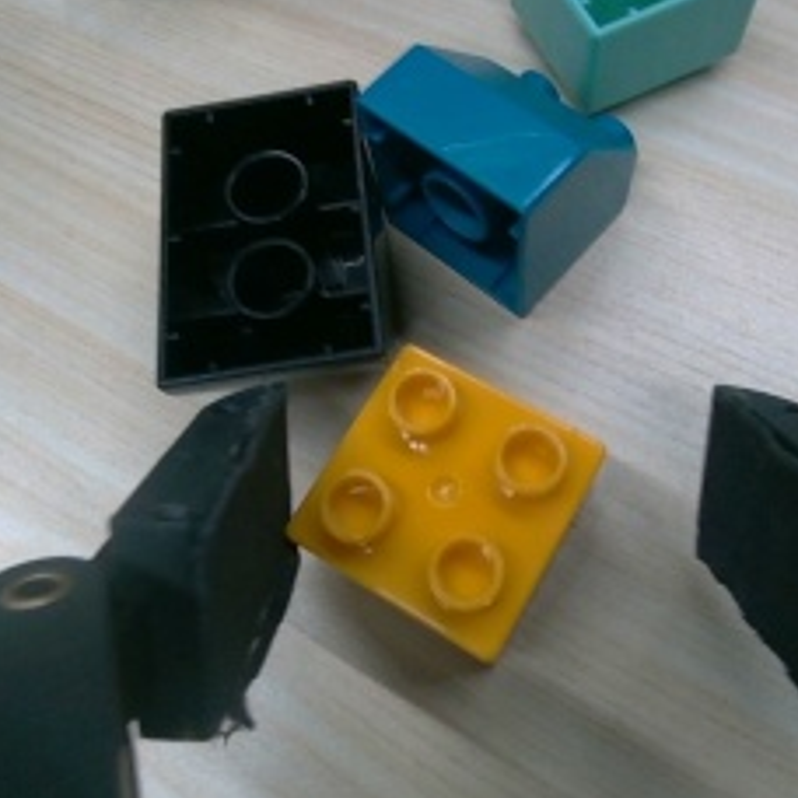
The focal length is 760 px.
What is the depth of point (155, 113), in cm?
15.3
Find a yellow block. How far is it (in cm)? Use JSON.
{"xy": [449, 498], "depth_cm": 9.9}
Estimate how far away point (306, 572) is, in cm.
11.7
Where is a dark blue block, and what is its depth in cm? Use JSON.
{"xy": [495, 169], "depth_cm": 10.3}
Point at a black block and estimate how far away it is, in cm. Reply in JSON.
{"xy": [267, 232], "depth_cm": 11.6}
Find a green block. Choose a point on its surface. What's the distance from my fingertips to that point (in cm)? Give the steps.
Where the fingertips would meet: at (492, 432), depth ≈ 11.2 cm
Green block: at (635, 22), depth ≈ 12.3 cm
Forward = object depth - fingertip depth = 12.3 - 11.2 = 1.1 cm
Right of the fingertips ≈ 2.4 cm
Down from the fingertips ≈ -6.6 cm
Distance = √(forward² + right² + down²) = √(1.1² + 2.4² + (-6.6)²) = 7.1 cm
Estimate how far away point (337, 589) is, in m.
0.12
